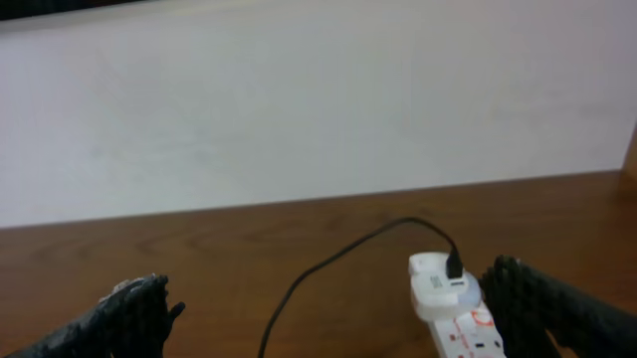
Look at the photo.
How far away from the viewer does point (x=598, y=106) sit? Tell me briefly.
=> That's 0.558 metres.
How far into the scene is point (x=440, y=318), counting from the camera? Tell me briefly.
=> It's 0.346 metres away.
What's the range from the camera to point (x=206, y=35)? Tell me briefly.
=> Point (x=206, y=35) sits about 0.518 metres away.
